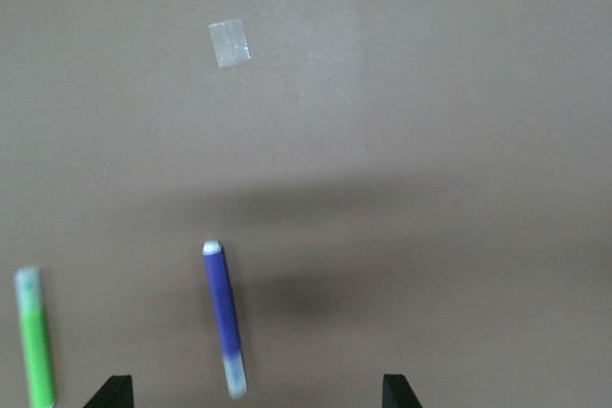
> To touch the purple pen near (x=223, y=318) and then the green pen near (x=36, y=340), should the gripper travel to the left or right?
Left
> Suppose a hand presses on the camera-view left side of the green pen near (x=36, y=340) and shoves it sideways; will the green pen near (x=36, y=340) go toward the gripper or away from the gripper?
Toward the gripper
> Camera's-eye view: which sideways move, right or left, would carry the gripper clear of the purple pen near (x=223, y=318)?
Right
